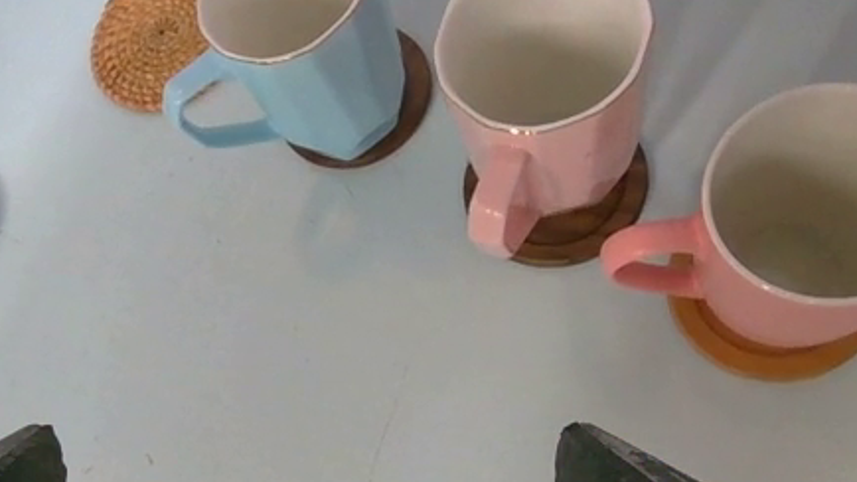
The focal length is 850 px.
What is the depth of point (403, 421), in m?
0.43
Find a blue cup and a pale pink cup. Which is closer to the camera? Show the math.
Blue cup: pixel (295, 12), depth ≈ 41.3 cm
Pale pink cup: pixel (545, 32), depth ≈ 36.3 cm
Comparison: 36.3 < 41.3
Answer: pale pink cup
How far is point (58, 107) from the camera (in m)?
0.55
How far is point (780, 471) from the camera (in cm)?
36.9
